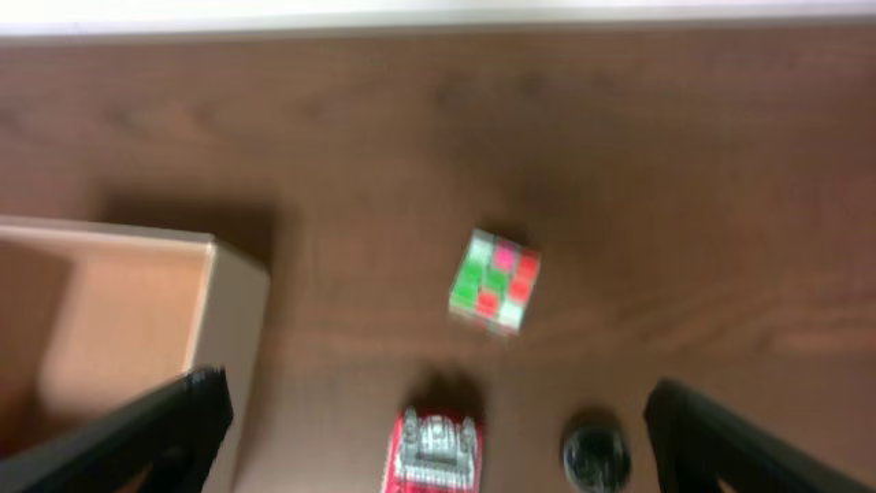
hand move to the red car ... Right by 0.002 m, down by 0.183 m, forward by 0.144 m.
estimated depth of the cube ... 0.336 m.
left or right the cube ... Right.
